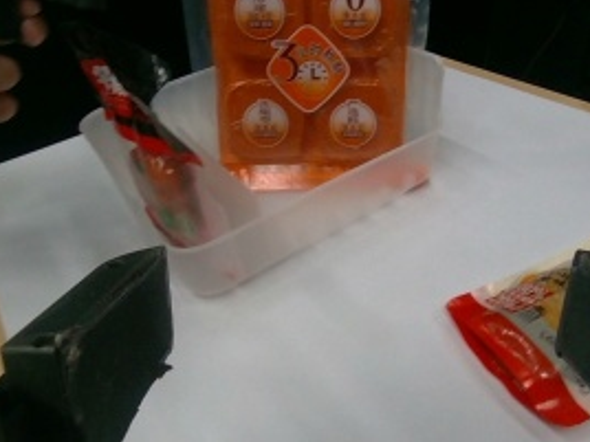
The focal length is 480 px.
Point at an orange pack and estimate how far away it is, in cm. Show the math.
Pixel: (309, 45)
Edge pixels: (219, 90), (403, 90)
Span in pixels = 403 - 219 = 184 px
True span ~ 14.2 cm
Depth = focal length * true span / span in pixels = 480 * 14.2 / 184 = 37.0 cm
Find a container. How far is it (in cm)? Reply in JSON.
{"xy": [280, 221], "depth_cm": 30.2}
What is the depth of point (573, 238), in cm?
32.1
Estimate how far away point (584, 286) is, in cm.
7.9
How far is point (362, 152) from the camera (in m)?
0.38
